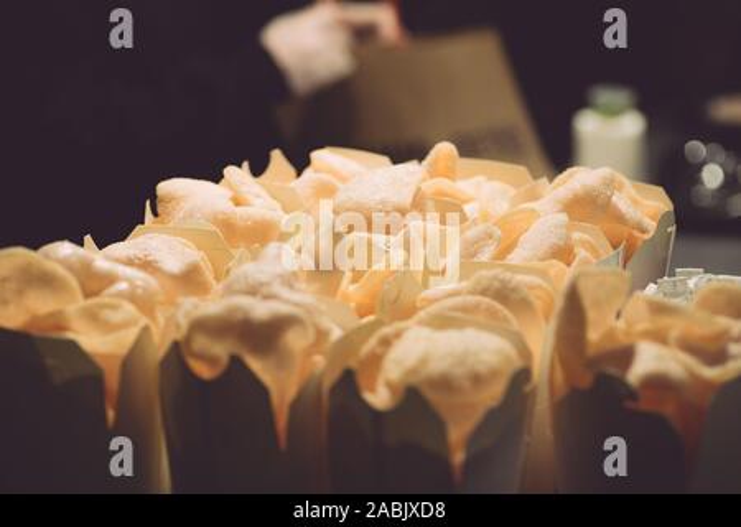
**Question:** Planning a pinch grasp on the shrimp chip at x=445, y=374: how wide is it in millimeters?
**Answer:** 61

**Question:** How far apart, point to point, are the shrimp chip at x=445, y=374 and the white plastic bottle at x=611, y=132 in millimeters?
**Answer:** 1238

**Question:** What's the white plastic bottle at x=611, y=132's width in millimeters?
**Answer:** 82

